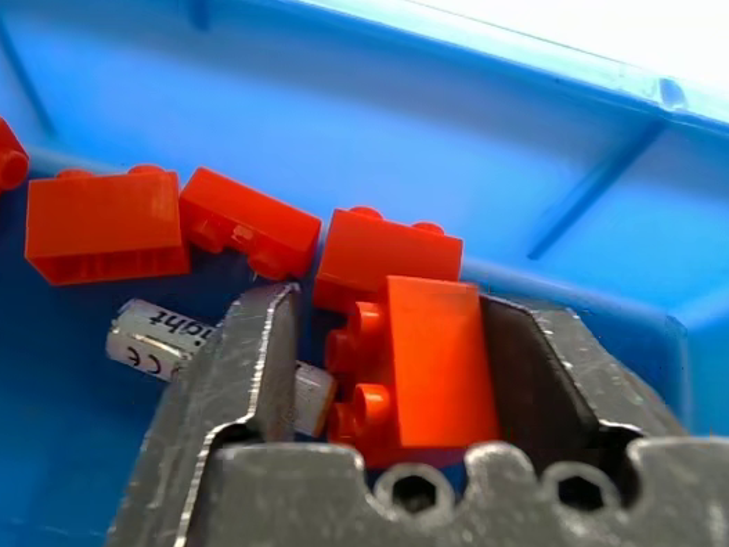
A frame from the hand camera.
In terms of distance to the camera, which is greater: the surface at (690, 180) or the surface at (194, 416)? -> the surface at (690, 180)
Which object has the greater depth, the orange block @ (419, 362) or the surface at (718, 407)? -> the surface at (718, 407)
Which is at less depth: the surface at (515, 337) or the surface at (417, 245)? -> the surface at (515, 337)
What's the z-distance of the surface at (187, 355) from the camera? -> 11.0 centimetres
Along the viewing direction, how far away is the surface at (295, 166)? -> 12.5 centimetres
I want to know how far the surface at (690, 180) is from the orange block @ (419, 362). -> 6.8 centimetres
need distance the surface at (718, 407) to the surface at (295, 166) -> 11.7 centimetres
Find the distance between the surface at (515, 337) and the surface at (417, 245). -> 4.6 centimetres
